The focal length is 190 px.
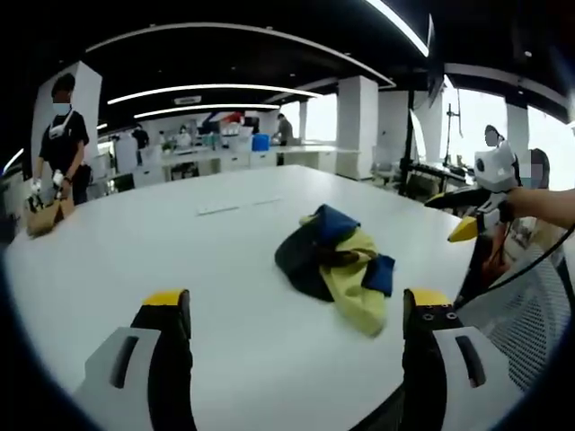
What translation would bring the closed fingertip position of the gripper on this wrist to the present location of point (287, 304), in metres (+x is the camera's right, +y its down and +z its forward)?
(-0.009, 0.073, 0.111)

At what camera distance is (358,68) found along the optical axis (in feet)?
10.237

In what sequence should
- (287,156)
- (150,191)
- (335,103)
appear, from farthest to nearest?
(335,103) > (287,156) > (150,191)

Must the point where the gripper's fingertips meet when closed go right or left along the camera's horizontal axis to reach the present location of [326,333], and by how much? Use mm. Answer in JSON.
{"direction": "right", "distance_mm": 39}

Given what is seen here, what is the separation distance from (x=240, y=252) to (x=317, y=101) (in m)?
5.907

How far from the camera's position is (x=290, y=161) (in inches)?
143.70

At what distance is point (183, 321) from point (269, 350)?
14.1 centimetres

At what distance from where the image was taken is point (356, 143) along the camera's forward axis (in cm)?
388.4

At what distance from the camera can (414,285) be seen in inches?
9.94

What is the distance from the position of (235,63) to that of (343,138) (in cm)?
301.3

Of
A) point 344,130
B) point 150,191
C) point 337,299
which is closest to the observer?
point 337,299

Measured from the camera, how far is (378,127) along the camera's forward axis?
431.7cm

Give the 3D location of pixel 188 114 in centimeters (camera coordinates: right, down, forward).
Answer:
(-350.1, -322.0, 491.7)

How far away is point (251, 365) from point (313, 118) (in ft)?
19.922

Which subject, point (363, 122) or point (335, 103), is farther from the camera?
point (335, 103)

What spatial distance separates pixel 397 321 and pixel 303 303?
13.2 cm

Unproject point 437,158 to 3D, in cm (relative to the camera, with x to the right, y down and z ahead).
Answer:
(330.7, -126.4, 338.5)

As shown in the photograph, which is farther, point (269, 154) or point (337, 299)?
point (269, 154)

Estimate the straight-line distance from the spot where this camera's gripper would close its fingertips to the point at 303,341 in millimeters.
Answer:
112

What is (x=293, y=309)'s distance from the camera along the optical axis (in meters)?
0.228

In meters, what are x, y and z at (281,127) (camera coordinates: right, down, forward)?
(-0.316, -1.962, 4.099)

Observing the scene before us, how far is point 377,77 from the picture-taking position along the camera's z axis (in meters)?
3.339

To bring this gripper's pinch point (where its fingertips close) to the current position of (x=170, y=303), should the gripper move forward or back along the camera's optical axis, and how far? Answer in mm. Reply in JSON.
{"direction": "back", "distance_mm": 49}

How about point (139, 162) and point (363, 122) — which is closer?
point (139, 162)

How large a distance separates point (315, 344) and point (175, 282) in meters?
0.234

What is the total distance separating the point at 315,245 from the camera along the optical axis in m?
0.298

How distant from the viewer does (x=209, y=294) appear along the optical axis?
24.1 cm
